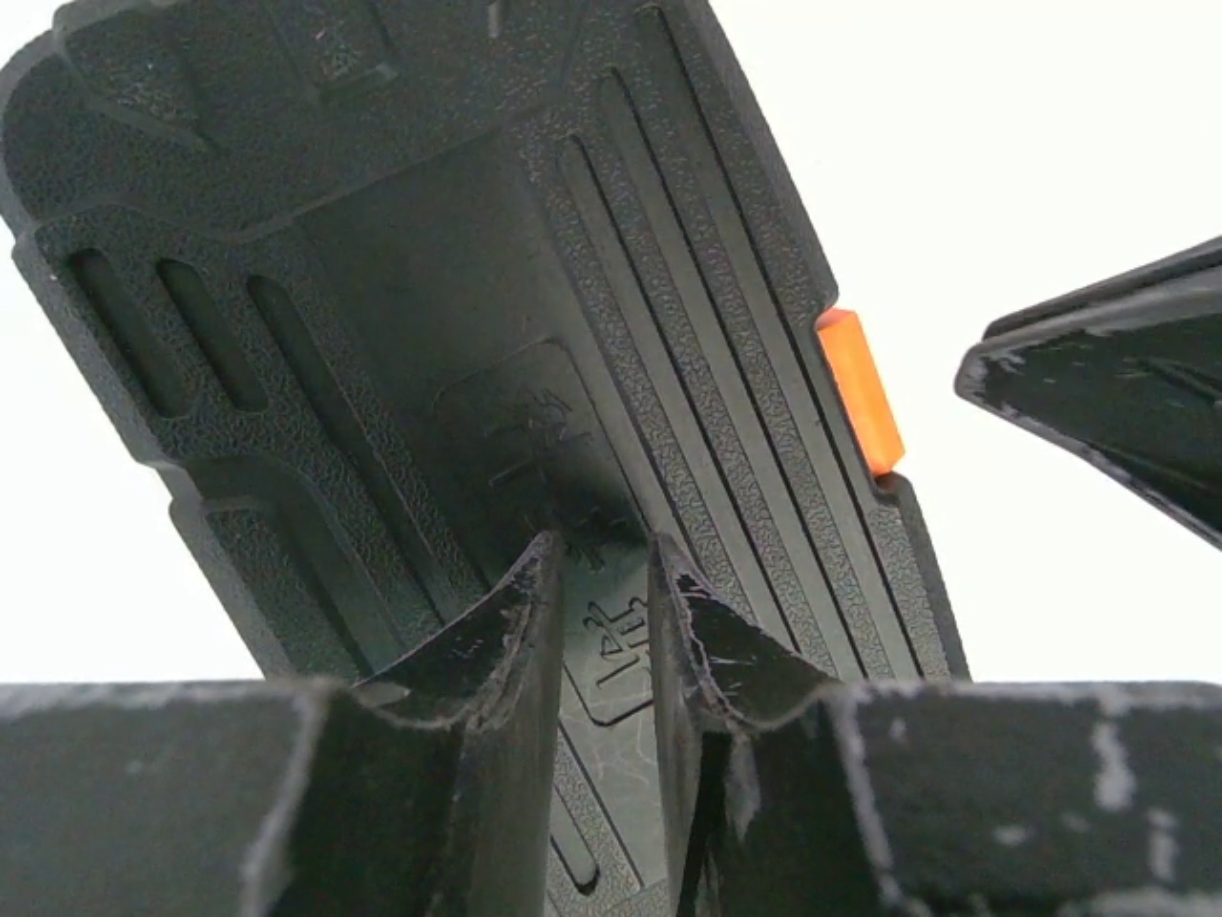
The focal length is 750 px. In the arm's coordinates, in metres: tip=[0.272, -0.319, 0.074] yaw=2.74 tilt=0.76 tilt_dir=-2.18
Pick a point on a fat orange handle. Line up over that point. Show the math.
Fat orange handle: at (842, 335)
Going straight down, the gripper lands at: (605, 552)
Error right in the picture: about 0.048 m
Error up in the picture: about 0.043 m
Picture right, in the arm's axes = (cos(yaw), sin(yaw)) = (cos(2.74), sin(2.74)) = (-0.920, 0.391)
Picture up, in the arm's axes = (-sin(yaw), cos(yaw)) = (-0.391, -0.920)
Move = error right * picture right + error up * picture up = 0.048 * (-0.920, 0.391) + 0.043 * (-0.391, -0.920) = (-0.061, -0.021) m
Goal = tip + move = (0.272, -0.319) + (-0.061, -0.021) = (0.211, -0.340) m
Distance to move = sqrt((-0.061)^2 + (-0.021)^2) = 0.065 m
Already lined up (within 0.02 m)? 0.065 >= 0.02, so no
